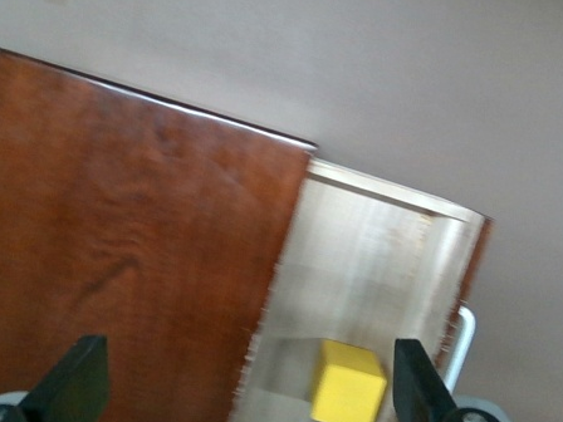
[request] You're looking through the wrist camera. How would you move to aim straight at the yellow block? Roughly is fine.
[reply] 6 centimeters right, 13 centimeters down
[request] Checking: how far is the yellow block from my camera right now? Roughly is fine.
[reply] 39 centimeters
